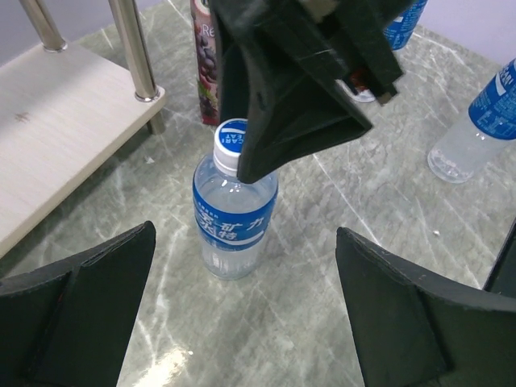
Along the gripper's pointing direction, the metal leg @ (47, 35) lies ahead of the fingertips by 33.1 cm.
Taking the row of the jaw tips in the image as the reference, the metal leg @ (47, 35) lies above it.
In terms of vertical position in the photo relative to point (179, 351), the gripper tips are further up.
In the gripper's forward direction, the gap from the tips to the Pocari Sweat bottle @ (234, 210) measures 4.8 cm.
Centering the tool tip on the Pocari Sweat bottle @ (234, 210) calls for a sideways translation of 1.0 cm to the left.
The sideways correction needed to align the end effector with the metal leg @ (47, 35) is 27.0 cm to the left.
